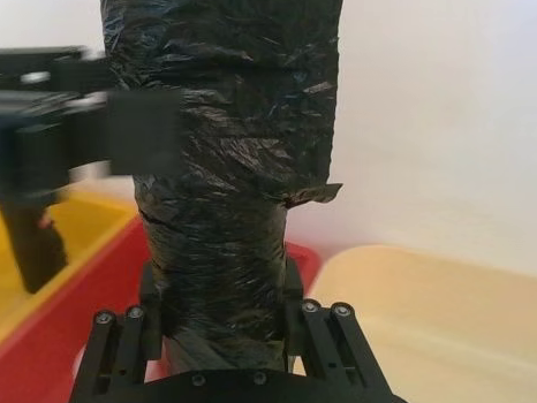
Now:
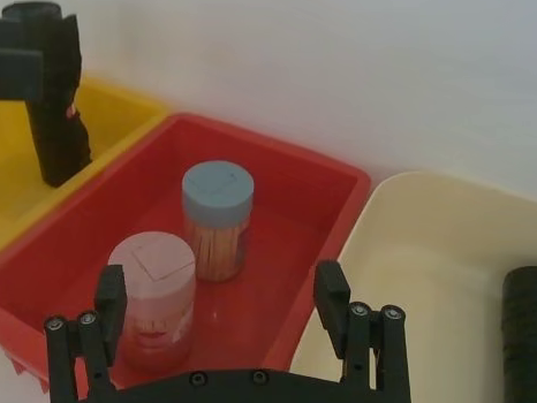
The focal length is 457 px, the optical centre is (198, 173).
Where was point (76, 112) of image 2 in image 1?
[50, 221]
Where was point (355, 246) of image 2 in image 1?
hidden
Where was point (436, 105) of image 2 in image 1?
[364, 185]
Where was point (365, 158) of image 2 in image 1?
[315, 237]
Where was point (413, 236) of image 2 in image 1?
[370, 306]
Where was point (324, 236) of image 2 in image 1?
hidden
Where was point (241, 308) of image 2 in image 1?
hidden
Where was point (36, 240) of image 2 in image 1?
[11, 350]
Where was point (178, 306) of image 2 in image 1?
hidden
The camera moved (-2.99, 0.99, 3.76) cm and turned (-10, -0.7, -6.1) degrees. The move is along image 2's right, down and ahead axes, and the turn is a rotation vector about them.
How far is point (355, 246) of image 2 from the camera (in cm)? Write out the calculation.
In image 1: hidden, so can't triangulate
Estimated depth ~ 30.6 cm
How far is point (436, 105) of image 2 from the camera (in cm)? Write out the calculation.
In image 1: (364, 185)
Lens distortion: small
With the camera's turn undone = (364, 185) rotated by (10, 0.7, 6.1) degrees = (374, 123)
Parallax in x = 374 - 436 = -62 px
Pixels from centre = 374 - 198 = 176 px
Depth = (focal length * move right - pixels from centre * move ahead) / parallax = (457 * (-2.99) - 176 * 3.76) / (-62) = (-1366.43 - 661.76) / (-62) = -2028.19 / (-62) = 32.7 cm
